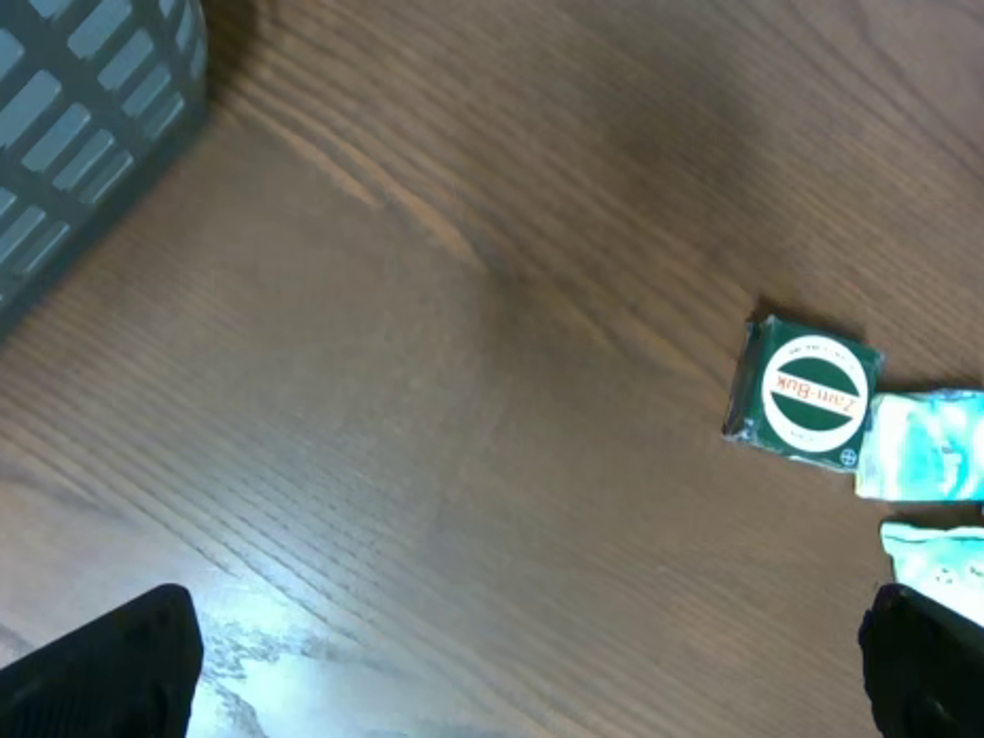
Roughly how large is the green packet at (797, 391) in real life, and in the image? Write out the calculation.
True size ~ 6.4 cm
Opposite edges: (736, 375), (865, 409)
Size in the image = sqrt((865 - 736)**2 + (409 - 375)**2) = 133 px
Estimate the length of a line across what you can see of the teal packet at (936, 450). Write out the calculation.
True size ~ 5.3 cm
Opposite edges: (936, 393), (936, 501)
Size in the image = 501 - 393 = 108 px
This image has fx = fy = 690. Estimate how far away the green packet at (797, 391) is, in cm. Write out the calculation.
Distance from the camera = focal length * true size / size in the image = 690 * 6.4 / 133 = 33.2 cm
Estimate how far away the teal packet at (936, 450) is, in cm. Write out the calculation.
Distance from the camera = focal length * true size / size in the image = 690 * 5.3 / 108 = 33.9 cm
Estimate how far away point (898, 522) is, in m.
0.36
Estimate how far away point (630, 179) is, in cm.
35.4
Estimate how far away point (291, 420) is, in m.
0.32
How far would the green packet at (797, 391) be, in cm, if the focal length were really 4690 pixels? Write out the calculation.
Distance from the camera = focal length * true size / size in the image = 4690 * 6.4 / 133 = 225.7 cm
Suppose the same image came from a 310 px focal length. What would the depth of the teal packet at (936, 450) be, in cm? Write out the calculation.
Distance from the camera = focal length * true size / size in the image = 310 * 5.3 / 108 = 15.2 cm
